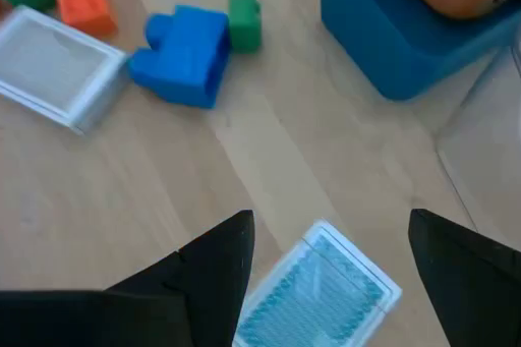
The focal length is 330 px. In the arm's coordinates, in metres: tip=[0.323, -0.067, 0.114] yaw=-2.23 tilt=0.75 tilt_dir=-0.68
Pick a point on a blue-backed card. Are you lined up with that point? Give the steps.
Blue-backed card: pixel (320, 287)
Spot straight below the gripper: (310, 260)
Offset right in the picture ≈ 0.006 m
Offset up in the picture ≈ -0.016 m
Picture right, in the arm's axes = (cos(yaw), sin(yaw)) = (cos(-2.23), sin(-2.23)) = (-0.612, -0.790)
Picture up, in the arm's axes = (-sin(yaw), cos(yaw)) = (0.790, -0.612)
Move = offset right * picture right + offset up * picture up = 0.006 * (-0.612, -0.790) + (-0.016) * (0.790, -0.612) = (-0.016, 0.005) m
Goal = tip + move = (0.323, -0.067) + (-0.016, 0.005) = (0.307, -0.062) m
Distance to move = sqrt((-0.016)^2 + 0.005^2) = 0.017 m
Lined up (within 0.02 m)? 0.017 < 0.02, so yes
